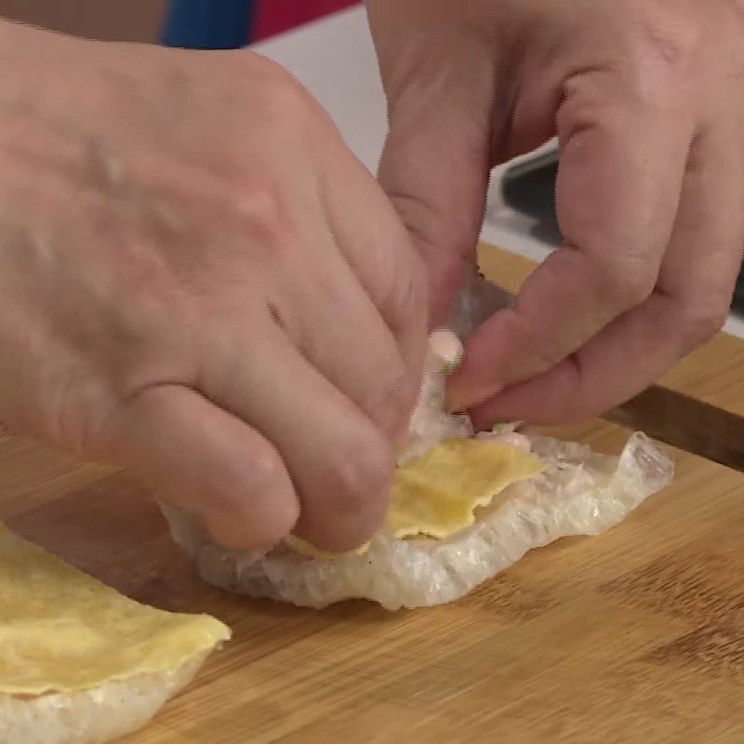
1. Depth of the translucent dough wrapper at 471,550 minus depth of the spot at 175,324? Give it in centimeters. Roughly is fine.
7
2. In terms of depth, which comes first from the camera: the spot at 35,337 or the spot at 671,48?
spot at 35,337
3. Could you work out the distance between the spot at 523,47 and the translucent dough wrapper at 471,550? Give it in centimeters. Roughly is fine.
14
